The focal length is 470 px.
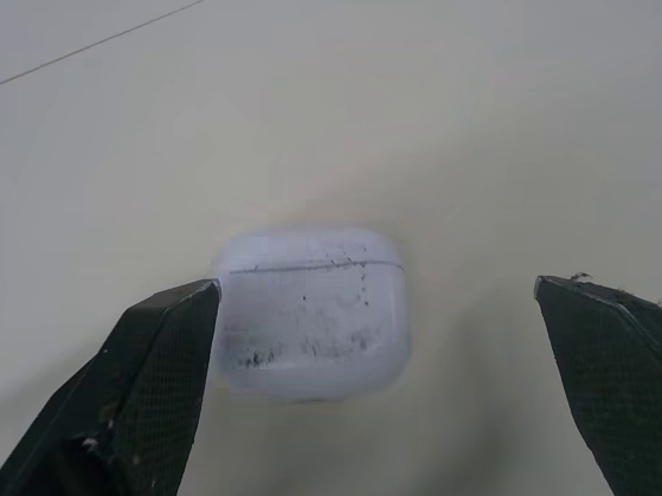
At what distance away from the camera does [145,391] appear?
0.064 meters

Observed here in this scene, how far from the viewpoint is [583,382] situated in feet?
0.264

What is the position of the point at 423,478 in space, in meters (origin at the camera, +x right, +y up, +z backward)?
(0.019, -0.048, -0.096)

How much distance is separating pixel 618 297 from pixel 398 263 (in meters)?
0.049

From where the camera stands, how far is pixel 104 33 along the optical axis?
18.1 cm

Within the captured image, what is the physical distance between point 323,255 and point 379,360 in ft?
0.089

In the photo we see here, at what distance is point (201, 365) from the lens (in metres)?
0.086

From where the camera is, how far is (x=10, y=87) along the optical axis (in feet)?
0.554

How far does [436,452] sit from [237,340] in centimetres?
4.9

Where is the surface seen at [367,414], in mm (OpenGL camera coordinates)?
(8, -36, -100)

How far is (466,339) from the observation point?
0.108 m

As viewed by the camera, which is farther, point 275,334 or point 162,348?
point 275,334

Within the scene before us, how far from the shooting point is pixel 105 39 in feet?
0.594

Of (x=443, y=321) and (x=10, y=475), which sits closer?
(x=10, y=475)

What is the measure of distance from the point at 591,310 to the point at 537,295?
20 millimetres

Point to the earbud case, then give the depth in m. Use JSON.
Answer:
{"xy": [309, 314], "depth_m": 0.102}

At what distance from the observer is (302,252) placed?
4.31 inches
